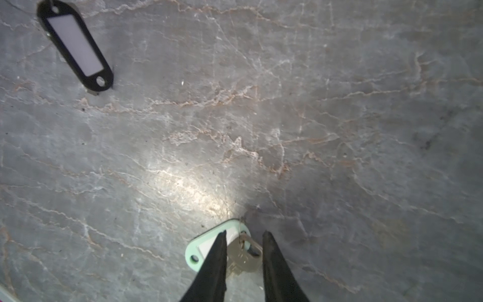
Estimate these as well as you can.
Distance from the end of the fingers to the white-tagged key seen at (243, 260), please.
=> About 0.7 in.
